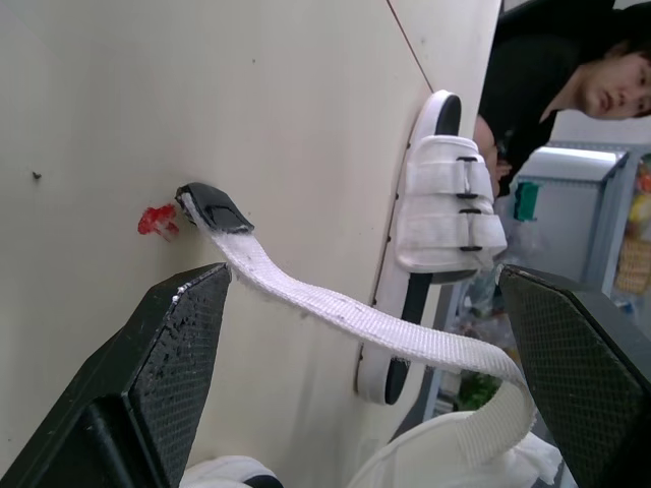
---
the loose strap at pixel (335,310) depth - 9.9 cm.
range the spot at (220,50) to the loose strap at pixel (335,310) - 8.4 cm.
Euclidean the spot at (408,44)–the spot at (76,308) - 25.0 cm.
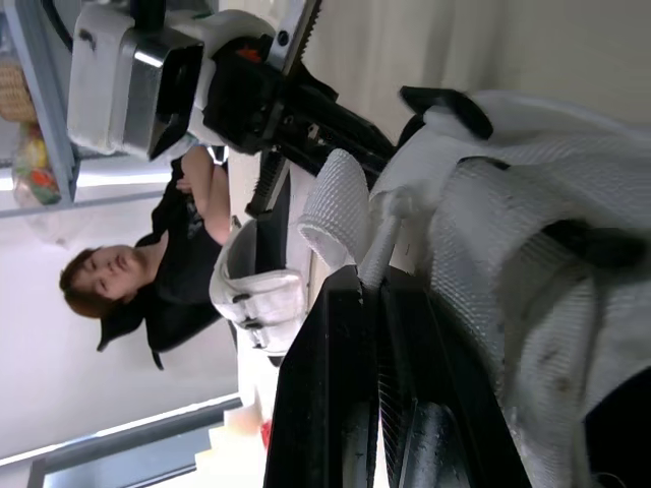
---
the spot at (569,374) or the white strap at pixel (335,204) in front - The spot at (569,374).
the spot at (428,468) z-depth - 6.0 cm.
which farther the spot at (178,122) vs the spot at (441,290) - The spot at (178,122).
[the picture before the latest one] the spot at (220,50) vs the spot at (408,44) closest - The spot at (220,50).
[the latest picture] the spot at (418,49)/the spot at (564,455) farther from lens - The spot at (418,49).
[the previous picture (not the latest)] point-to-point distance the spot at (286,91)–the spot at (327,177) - 5.5 cm.
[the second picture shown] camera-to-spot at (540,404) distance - 6.8 cm.
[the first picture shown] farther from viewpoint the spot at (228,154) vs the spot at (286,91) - The spot at (286,91).
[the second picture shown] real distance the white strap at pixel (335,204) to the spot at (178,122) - 11.6 cm.
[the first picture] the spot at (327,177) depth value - 19.9 cm.
